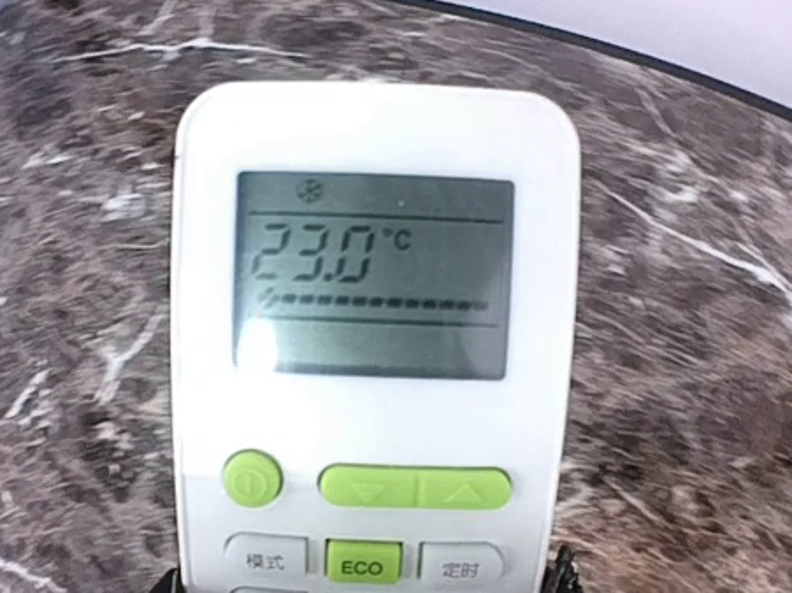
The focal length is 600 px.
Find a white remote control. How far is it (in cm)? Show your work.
Position in the image: (376, 234)
Opposite edges: (172, 397), (563, 403)
Apparent size = √((563 − 172)² + (403 − 397)²) = 391 px
Physical size ≈ 5.3 cm
Distance from the camera = focal length × physical size / apparent size = 600 × 5.3 / 391 = 8.1 cm
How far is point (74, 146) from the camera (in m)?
0.427
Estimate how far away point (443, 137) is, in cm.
7.5
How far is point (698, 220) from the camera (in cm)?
30.9
